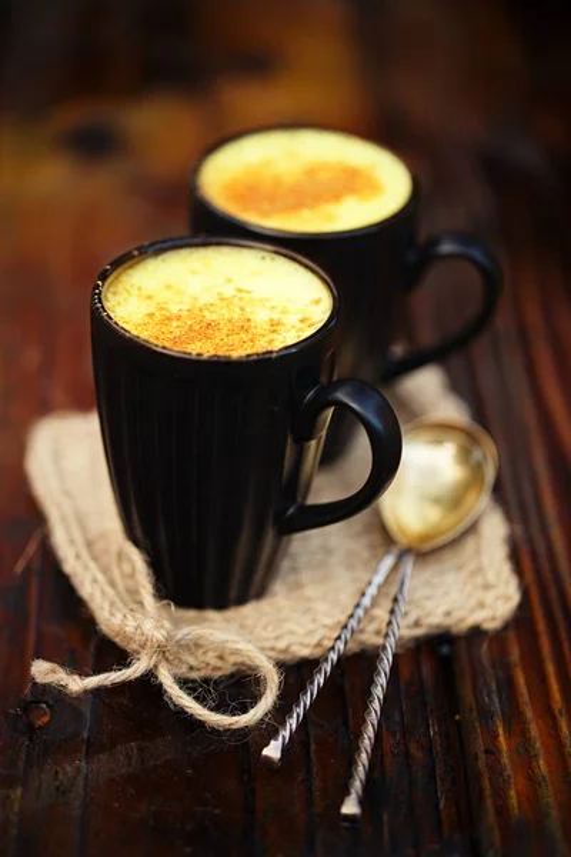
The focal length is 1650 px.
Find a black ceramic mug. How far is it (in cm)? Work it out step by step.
Pixel: (223, 446)
Edges: (137, 249), (274, 566)
Size in the image = √((274 - 137)² + (566 - 249)²) = 345 px
Real size ≈ 10.6 cm
Distance = focal length × real size / size in the image = 1650 × 10.6 / 345 = 50.7 cm
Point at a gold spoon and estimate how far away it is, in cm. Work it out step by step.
Pixel: (424, 527)
Edges: (341, 816), (458, 422)
Size in the image = √((458 - 341)² + (816 - 422)²) = 411 px
Real size ≈ 14.9 cm
Distance = focal length × real size / size in the image = 1650 × 14.9 / 411 = 59.8 cm
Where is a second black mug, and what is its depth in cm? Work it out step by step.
Pixel: (359, 270)
Edges: (210, 150), (458, 347)
Size in the image = √((458 - 210)² + (347 - 150)²) = 317 px
Real size ≈ 11.3 cm
Distance = focal length × real size / size in the image = 1650 × 11.3 / 317 = 58.8 cm
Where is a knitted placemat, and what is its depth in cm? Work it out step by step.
Pixel: (296, 590)
Edges: (64, 569), (514, 573)
Size in the image = √((514 - 64)² + (573 - 569)²) = 450 px
Real size ≈ 15.1 cm
Distance = focal length × real size / size in the image = 1650 × 15.1 / 450 = 55.4 cm
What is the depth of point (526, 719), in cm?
51.6
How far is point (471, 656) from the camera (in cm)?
53.9
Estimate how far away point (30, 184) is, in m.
0.801
